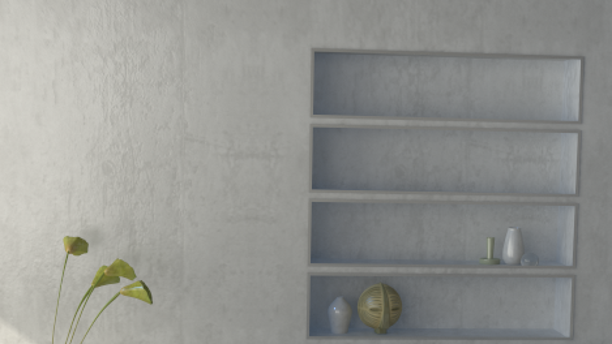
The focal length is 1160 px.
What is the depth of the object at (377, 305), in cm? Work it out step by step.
Edges: (380, 282), (380, 334)
Actual size ≈ 18.1 cm
Size in pixels = 334 - 282 = 52 px
Depth = focal length · actual size / size in pixels = 1160 · 18.1 / 52 = 403.8 cm
